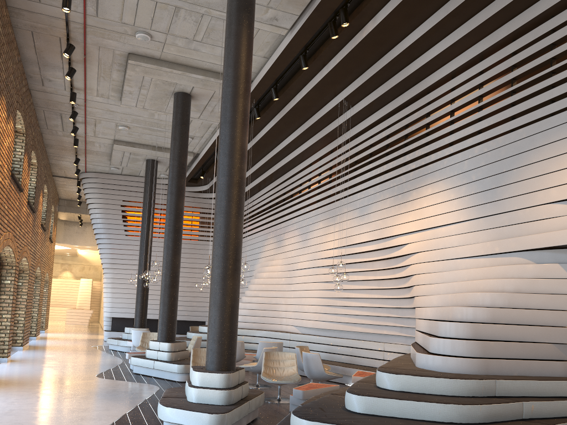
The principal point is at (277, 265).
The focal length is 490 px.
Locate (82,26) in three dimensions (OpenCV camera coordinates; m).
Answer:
(-3.33, -4.09, 8.35)

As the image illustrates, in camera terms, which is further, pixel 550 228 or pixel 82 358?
pixel 82 358

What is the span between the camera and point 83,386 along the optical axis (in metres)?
8.40

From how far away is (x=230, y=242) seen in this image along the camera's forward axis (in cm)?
600

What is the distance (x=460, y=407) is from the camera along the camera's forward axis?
430cm

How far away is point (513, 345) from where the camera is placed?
17.0ft

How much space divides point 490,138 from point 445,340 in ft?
10.4

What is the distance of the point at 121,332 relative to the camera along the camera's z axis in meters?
18.1

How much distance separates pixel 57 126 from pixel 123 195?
4925 millimetres

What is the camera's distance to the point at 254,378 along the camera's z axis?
33.9ft

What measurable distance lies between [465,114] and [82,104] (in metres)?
8.85

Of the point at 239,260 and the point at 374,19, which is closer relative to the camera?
the point at 239,260

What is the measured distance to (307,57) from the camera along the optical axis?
890cm

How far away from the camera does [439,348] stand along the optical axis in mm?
5294

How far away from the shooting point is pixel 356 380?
862cm

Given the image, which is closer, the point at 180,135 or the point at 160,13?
the point at 160,13

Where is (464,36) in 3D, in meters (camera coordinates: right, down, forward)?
(2.62, -3.20, 6.84)

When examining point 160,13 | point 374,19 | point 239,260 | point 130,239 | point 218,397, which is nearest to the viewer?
point 218,397

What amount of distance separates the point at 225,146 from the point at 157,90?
17.1 ft

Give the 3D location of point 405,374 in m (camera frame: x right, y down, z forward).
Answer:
(1.25, 1.07, 4.78)

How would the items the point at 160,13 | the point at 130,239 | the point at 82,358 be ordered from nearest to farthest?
the point at 160,13 < the point at 82,358 < the point at 130,239

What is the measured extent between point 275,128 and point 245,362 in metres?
5.60

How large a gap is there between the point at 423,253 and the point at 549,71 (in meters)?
3.05
